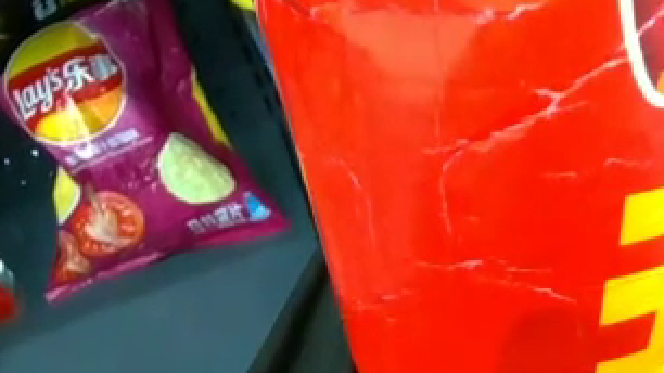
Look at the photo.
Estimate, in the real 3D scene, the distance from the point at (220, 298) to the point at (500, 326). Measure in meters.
0.439 m
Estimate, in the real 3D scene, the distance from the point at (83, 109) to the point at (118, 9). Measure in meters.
0.074 m
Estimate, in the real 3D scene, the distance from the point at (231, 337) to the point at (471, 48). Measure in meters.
0.430 m
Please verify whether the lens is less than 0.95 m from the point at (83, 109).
Yep
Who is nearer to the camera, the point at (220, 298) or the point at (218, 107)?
The point at (220, 298)
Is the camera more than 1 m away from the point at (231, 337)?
Nope
